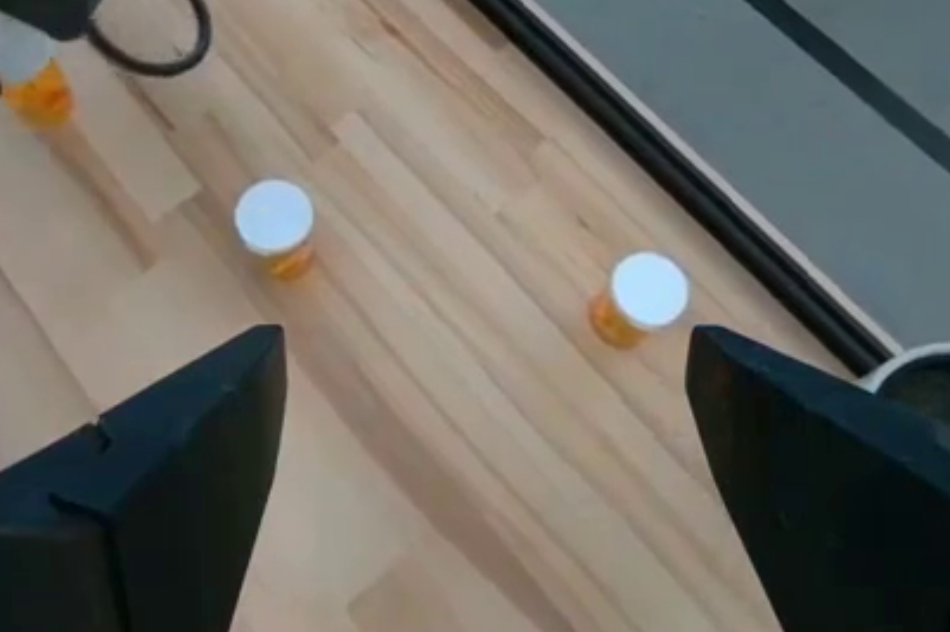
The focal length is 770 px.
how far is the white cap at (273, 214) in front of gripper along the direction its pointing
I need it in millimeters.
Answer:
332
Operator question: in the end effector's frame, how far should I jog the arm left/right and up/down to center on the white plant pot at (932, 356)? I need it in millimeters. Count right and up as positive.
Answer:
(237, -136)
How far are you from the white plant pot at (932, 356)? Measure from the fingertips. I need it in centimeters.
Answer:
35.7
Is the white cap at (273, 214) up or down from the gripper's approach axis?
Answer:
down
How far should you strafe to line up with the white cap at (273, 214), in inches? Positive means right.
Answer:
-3.9
